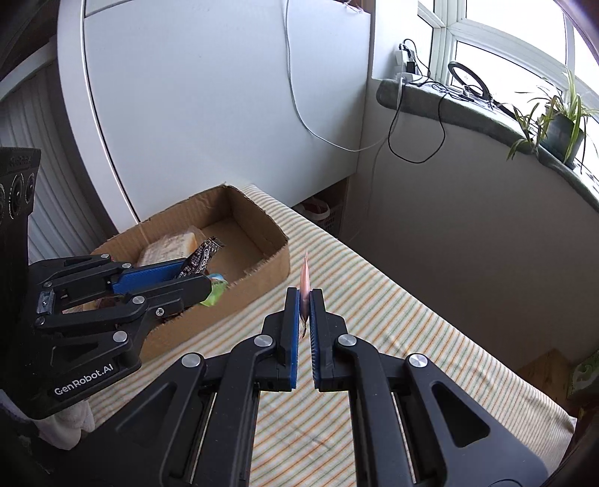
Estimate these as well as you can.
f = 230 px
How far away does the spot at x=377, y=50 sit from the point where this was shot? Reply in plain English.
The range from the camera to the spot at x=377, y=50 is 44.9 cm.

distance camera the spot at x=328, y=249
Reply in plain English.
The distance between the lens and the spot at x=328, y=249 is 31.7 cm.

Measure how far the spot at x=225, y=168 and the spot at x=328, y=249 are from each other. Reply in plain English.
The actual distance between the spot at x=225, y=168 and the spot at x=328, y=249 is close to 24.1 cm.

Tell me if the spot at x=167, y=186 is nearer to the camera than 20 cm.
No

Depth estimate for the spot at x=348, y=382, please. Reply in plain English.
Measured from the camera, the spot at x=348, y=382 is 6.6 cm away.

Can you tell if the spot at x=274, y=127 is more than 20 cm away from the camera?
Yes

